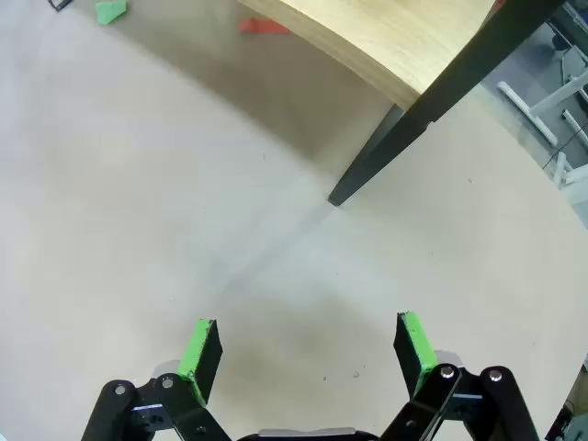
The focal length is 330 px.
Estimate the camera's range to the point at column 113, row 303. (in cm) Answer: approximately 24 cm
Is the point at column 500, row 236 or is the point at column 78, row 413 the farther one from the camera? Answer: the point at column 500, row 236
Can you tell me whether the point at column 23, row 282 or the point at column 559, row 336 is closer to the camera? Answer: the point at column 23, row 282
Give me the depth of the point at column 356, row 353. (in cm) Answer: approximately 25 cm
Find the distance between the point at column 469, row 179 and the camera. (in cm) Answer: approximately 29 cm
